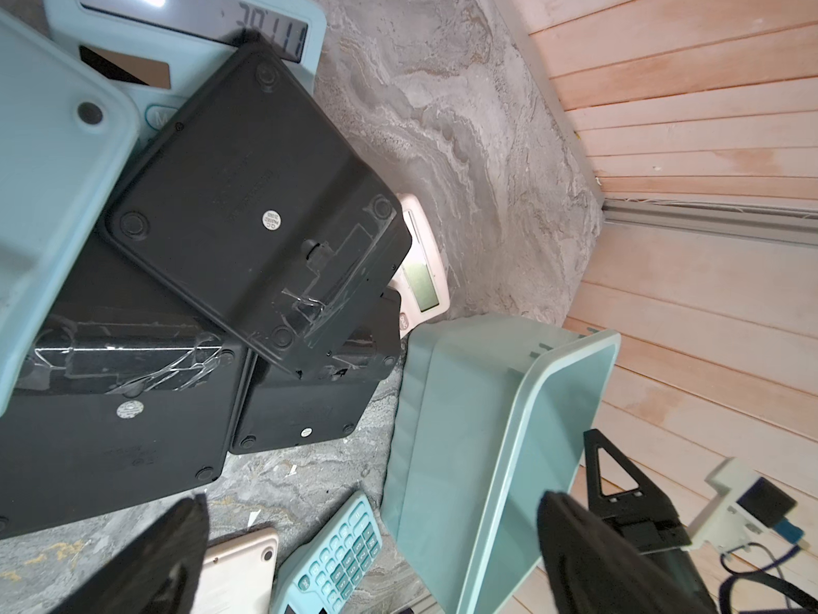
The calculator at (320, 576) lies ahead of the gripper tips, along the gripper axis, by 13.9cm.
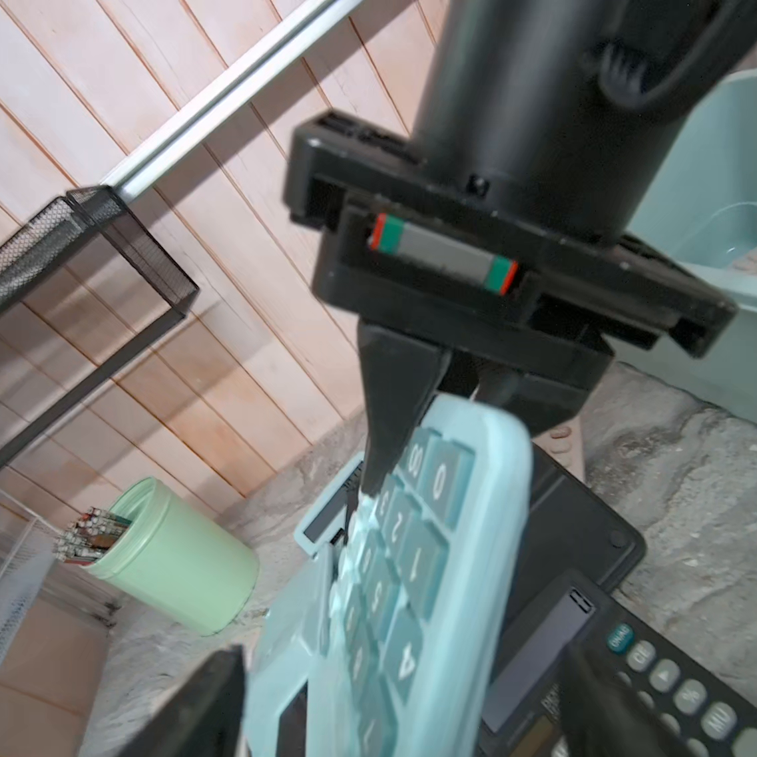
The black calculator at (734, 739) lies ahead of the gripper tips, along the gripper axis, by 5.8cm.
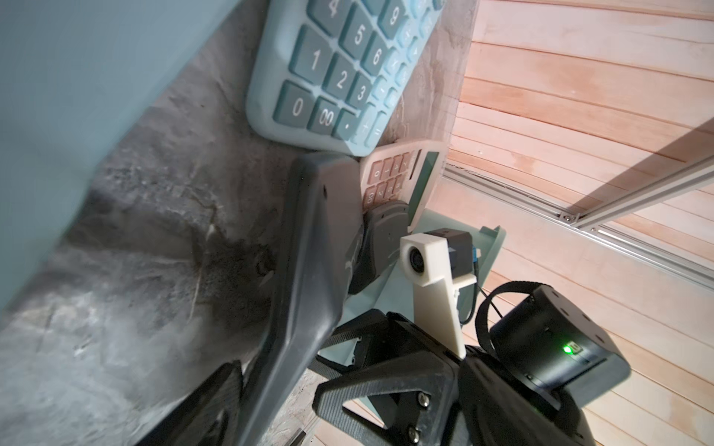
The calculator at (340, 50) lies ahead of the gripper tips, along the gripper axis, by 5.8cm.
